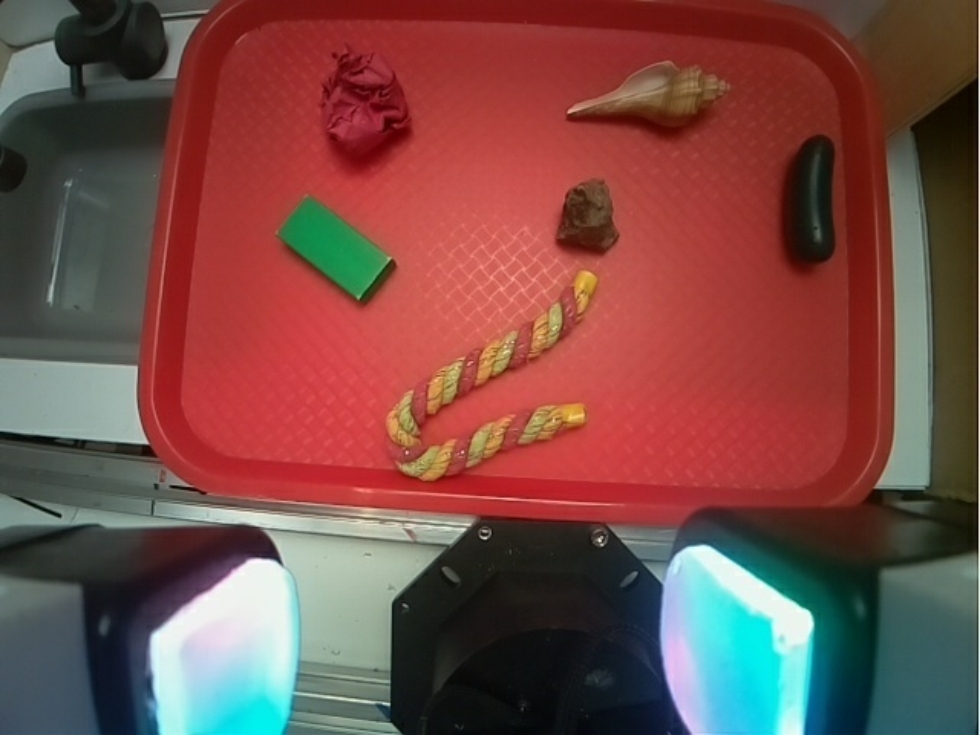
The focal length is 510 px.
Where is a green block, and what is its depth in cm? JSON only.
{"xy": [334, 247], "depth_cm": 27.4}
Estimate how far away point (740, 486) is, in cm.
27.3
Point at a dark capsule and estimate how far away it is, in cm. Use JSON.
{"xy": [812, 196], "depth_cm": 26.6}
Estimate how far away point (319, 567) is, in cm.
27.6
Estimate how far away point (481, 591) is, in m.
0.252
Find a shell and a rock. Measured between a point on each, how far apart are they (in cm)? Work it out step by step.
Shell: pixel (654, 95), depth ≈ 27.1 cm
Rock: pixel (587, 216), depth ≈ 26.2 cm
Offset across the image ≈ 8.3 cm
Depth offset = 27.1 - 26.2 = 0.9 cm
Distance = √(offset across the image² + depth offset²) = √(8.3² + 0.9²) = 8.3 cm
